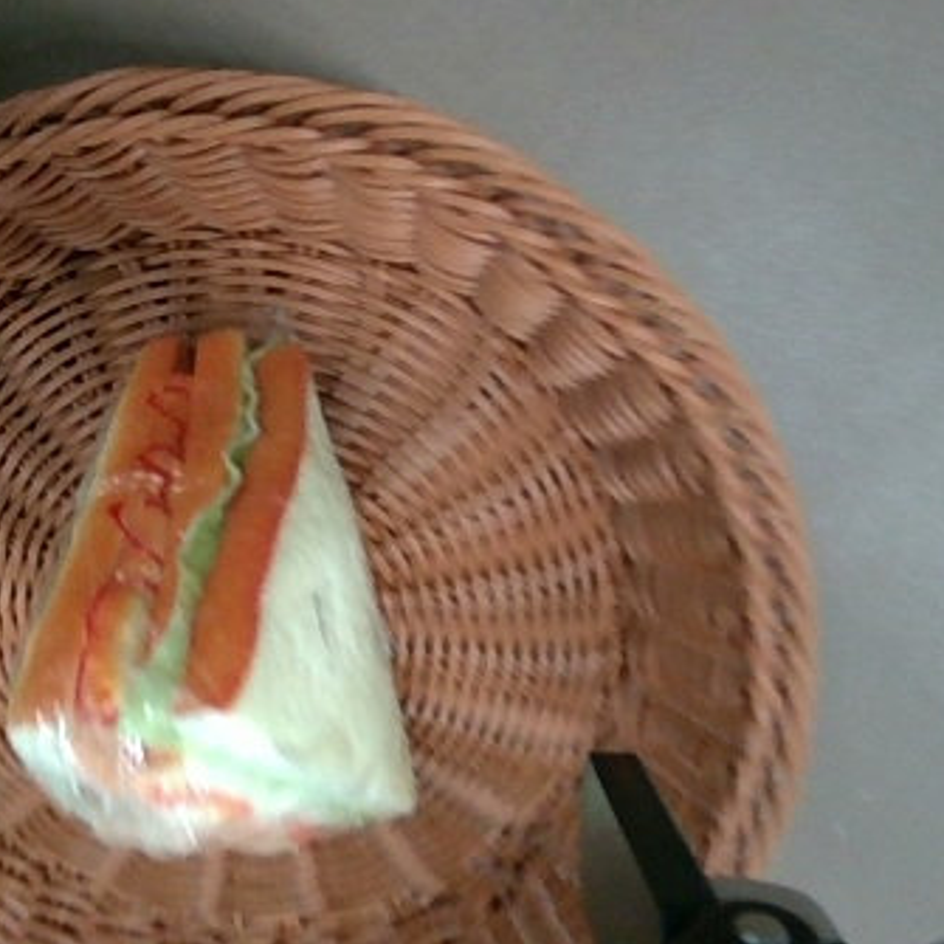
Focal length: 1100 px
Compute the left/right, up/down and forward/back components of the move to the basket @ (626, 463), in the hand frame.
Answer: Right 0.085 m, up 0.021 m, forward 0.126 m
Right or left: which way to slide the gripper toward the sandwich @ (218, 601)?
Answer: Left
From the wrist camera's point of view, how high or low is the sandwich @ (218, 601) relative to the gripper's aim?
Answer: Up 0.010 m
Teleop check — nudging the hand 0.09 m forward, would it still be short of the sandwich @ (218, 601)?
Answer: No
